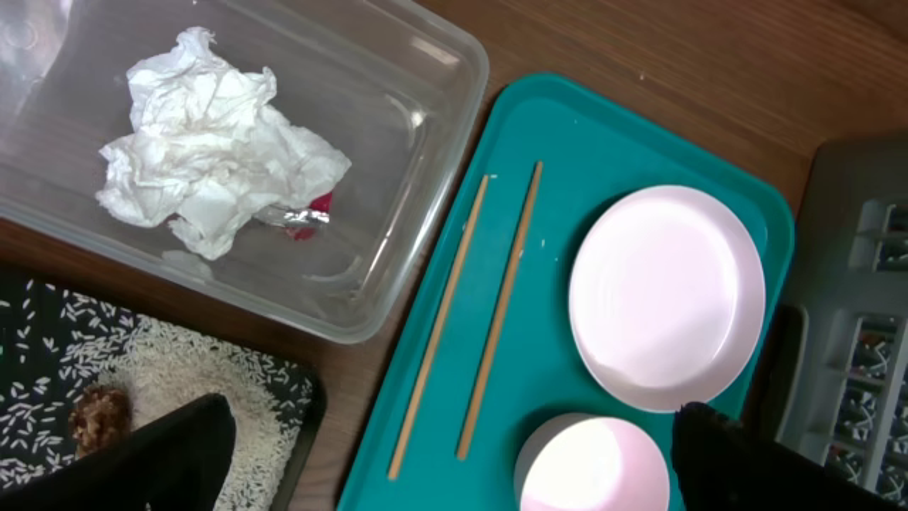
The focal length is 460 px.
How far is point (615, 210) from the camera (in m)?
0.371
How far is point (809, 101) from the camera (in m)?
0.436
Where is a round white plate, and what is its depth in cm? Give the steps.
Position in the image: (667, 298)
Endpoints: (666, 186), (666, 410)
Apparent size = 410 - 186 = 224 px
Real size ≈ 18.6 cm
Distance from the camera = focal length * real size / apparent size = 460 * 18.6 / 224 = 38.2 cm
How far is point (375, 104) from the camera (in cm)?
34.3
